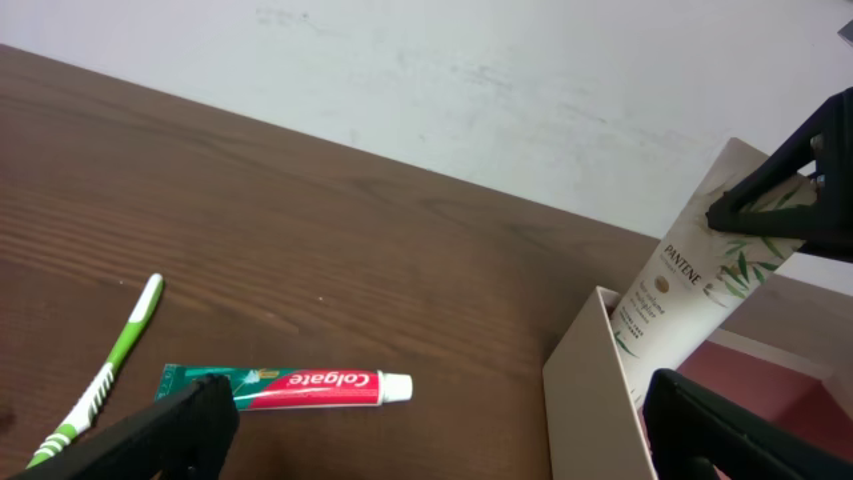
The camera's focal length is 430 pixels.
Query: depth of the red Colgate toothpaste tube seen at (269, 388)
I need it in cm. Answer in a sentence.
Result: The distance between the lens and the red Colgate toothpaste tube seen at (269, 388) is 24.8 centimetres.
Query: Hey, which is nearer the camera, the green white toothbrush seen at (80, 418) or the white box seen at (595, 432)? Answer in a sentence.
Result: Looking at the green white toothbrush seen at (80, 418) and the white box seen at (595, 432), what sits nearer the lens is the green white toothbrush.
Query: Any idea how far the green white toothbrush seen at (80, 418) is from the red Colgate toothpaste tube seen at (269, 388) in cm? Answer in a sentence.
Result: The red Colgate toothpaste tube seen at (269, 388) lies at a distance from the green white toothbrush seen at (80, 418) of about 8.9 centimetres.
